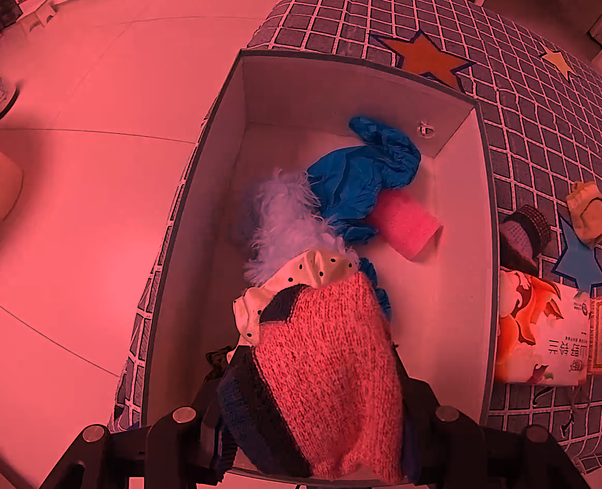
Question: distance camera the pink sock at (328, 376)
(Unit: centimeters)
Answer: About 7.4 centimeters.

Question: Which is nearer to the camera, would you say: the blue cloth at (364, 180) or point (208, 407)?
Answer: Point (208, 407).

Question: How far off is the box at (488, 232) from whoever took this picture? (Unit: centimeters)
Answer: About 18.9 centimeters.

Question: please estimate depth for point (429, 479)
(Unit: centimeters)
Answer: About 5.7 centimeters.

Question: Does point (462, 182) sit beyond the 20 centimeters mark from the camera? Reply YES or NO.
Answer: YES.

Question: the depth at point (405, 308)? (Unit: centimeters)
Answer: About 25.8 centimeters.

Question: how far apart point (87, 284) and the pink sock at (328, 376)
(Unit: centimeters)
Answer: About 96.8 centimeters.

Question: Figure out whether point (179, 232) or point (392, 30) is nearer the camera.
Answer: Point (179, 232).

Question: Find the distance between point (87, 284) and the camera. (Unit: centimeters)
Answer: About 78.9 centimeters.

